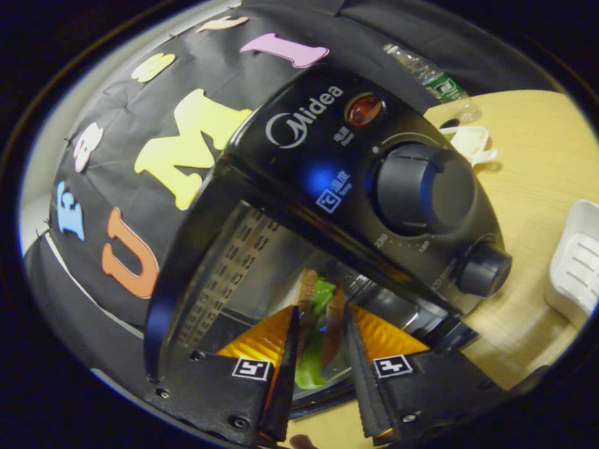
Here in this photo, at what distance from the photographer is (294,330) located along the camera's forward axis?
0.099 meters

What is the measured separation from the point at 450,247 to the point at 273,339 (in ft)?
0.331

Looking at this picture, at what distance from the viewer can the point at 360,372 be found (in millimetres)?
59

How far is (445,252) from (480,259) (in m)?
0.023

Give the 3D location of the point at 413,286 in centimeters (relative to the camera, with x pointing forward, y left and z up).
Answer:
(7.8, -5.2, -3.2)

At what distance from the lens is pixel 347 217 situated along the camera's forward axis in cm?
6.1

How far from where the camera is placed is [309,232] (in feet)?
0.223

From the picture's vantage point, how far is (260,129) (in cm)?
5.1

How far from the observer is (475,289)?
6.6 cm

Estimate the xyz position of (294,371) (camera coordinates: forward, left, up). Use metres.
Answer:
(0.063, 0.004, -0.069)

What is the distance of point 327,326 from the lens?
11.4 cm

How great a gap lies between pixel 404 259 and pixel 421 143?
5.0cm

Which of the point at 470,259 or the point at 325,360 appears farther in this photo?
the point at 325,360

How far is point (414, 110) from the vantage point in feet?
0.169

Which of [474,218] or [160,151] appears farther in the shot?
[160,151]

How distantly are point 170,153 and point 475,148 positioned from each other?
67.9cm

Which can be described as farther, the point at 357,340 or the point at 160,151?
the point at 160,151

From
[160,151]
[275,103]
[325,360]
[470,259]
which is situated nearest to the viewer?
[275,103]

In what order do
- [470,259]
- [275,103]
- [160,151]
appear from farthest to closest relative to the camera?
[160,151] → [470,259] → [275,103]

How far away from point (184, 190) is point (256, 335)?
20.48 inches

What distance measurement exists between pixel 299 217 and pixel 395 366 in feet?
0.242

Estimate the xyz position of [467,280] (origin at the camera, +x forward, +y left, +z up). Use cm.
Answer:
(7.1, -8.3, -3.1)

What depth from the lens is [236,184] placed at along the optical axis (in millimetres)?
62
